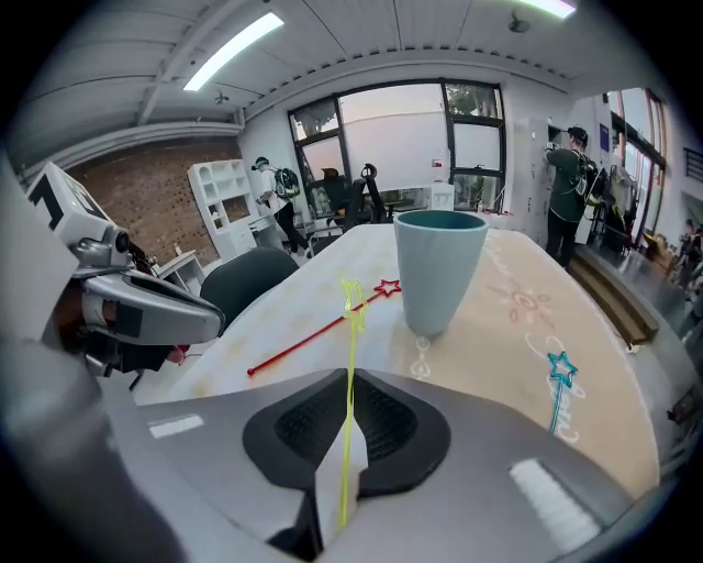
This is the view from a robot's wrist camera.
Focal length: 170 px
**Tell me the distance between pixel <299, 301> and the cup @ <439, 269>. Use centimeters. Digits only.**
21.8

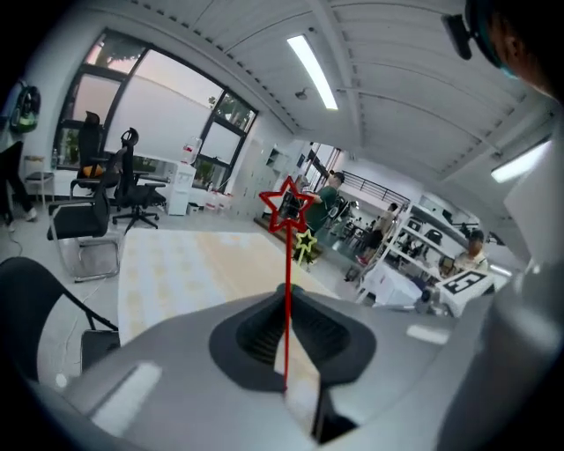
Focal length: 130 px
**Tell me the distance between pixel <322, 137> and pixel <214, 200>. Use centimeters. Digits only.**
306.3

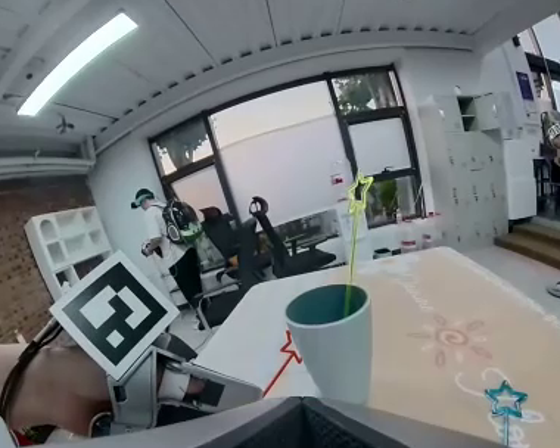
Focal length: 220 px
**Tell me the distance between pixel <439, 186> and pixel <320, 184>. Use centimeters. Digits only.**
151.5

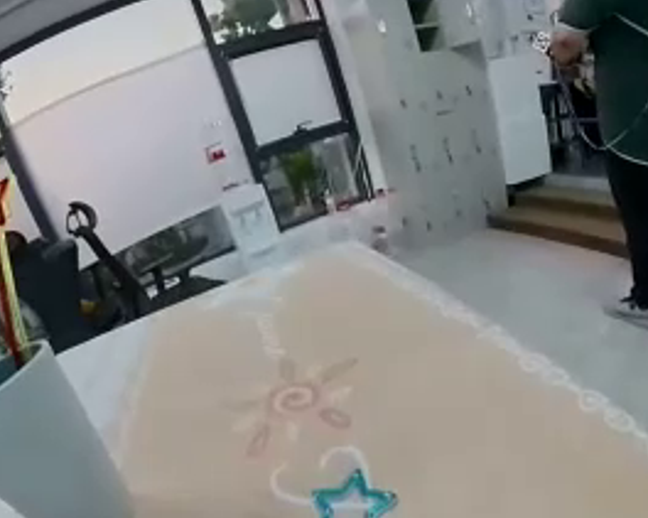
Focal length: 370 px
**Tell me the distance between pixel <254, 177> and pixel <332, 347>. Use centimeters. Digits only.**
295.9

